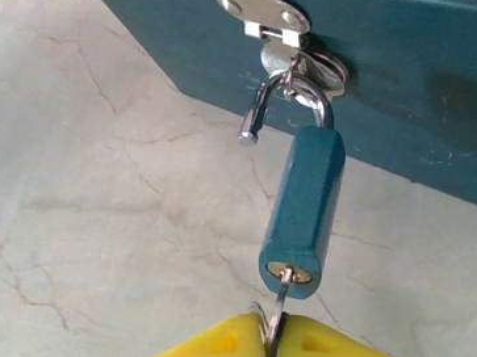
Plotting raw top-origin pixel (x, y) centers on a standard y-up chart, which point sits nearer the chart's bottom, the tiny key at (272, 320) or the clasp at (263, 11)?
The clasp
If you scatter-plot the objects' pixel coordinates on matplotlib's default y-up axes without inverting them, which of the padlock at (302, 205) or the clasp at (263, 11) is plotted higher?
The padlock
